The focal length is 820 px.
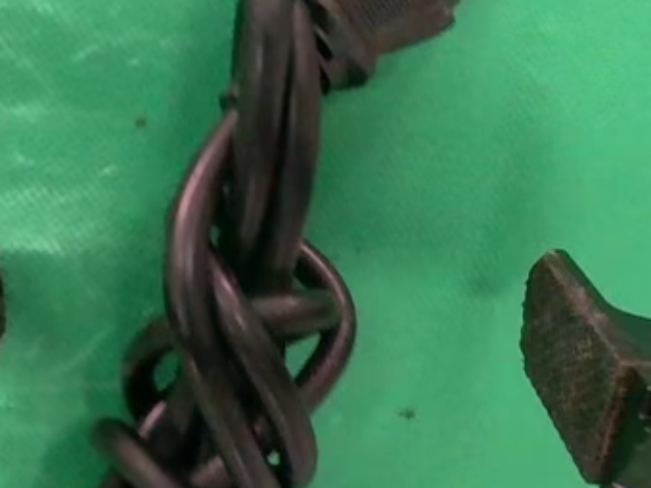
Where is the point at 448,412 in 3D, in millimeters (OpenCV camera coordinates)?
(26, 38, 191)

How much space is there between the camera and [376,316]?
18.0 centimetres

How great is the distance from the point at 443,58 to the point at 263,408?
79 millimetres

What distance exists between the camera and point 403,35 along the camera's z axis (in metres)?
0.14

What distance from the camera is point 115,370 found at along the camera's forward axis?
160mm

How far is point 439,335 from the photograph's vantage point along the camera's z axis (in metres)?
0.18

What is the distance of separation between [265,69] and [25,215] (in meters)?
0.06

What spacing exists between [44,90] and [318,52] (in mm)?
49

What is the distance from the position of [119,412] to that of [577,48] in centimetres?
11.9

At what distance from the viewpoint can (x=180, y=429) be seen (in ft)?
0.46

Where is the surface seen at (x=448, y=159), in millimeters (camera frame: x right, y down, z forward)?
(25, -17, 175)

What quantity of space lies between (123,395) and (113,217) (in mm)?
33

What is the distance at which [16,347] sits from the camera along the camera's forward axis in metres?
0.15

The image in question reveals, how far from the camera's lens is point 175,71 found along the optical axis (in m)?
0.15

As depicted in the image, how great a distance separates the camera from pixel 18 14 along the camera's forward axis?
13.4 cm

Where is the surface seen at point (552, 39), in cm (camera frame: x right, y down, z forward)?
(4.5, -4.2, 17.5)

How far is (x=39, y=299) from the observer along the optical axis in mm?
149

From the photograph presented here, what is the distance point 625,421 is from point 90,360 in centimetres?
9.3
